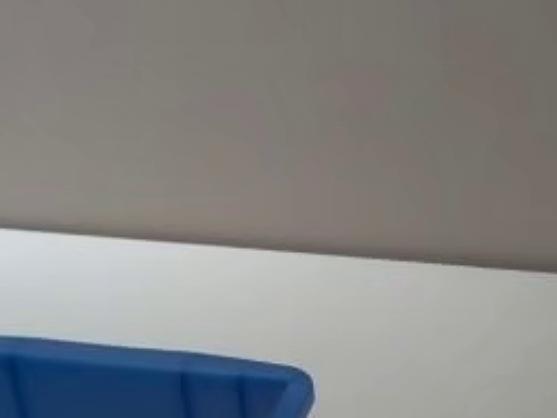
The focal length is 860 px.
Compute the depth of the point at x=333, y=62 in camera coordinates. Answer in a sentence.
I'd estimate 54.7 cm.
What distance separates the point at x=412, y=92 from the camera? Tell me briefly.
Approximately 53.8 cm.
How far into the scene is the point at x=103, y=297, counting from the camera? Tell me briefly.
Looks like 55.2 cm.
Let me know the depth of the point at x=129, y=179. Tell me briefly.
Maybe 62.6 cm.
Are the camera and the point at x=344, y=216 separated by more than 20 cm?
yes
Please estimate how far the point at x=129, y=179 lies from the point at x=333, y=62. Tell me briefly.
Approximately 17.5 cm.
